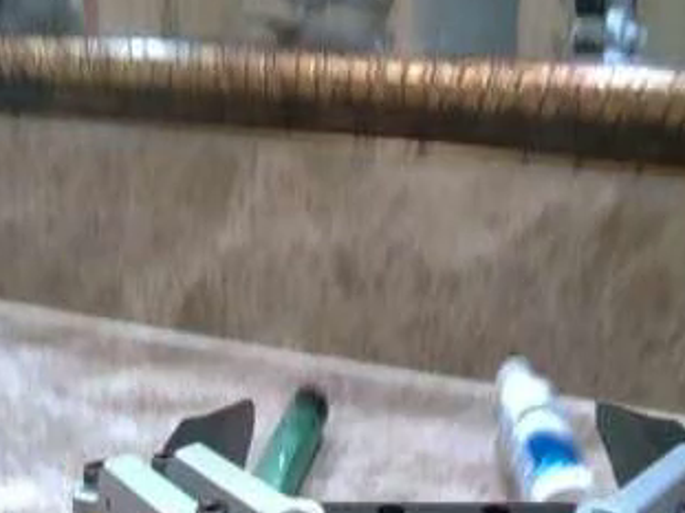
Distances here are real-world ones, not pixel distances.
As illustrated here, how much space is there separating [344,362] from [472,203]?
13.6cm

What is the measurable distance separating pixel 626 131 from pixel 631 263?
6.9 cm

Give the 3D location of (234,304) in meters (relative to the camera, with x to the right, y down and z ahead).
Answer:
(-0.084, 0.028, 0.576)

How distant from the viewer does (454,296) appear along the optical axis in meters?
0.517

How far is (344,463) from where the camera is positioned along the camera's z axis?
1.463 ft

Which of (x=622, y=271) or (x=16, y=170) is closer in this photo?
(x=622, y=271)

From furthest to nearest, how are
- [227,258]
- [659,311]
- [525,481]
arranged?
1. [227,258]
2. [659,311]
3. [525,481]

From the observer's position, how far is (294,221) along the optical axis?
0.547 m

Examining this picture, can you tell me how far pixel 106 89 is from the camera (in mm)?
570

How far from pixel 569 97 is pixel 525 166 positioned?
4.9 cm

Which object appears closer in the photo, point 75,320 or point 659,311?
point 659,311

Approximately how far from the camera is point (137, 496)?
143 mm

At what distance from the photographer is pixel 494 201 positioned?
0.495 meters

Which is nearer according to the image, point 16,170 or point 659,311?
point 659,311

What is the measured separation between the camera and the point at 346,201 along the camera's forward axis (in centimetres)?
53.1

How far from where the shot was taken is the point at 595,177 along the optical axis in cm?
47.0

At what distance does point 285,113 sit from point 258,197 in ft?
0.181

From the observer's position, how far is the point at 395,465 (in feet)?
1.460

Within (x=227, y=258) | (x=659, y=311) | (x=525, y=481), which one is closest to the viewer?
(x=525, y=481)

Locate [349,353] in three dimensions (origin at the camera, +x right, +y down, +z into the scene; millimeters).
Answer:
(6, 55, 553)

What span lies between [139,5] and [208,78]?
1.970m

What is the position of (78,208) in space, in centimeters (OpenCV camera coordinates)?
(-21.7, -3.1, 60.7)

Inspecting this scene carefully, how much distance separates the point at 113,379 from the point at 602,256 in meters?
0.354
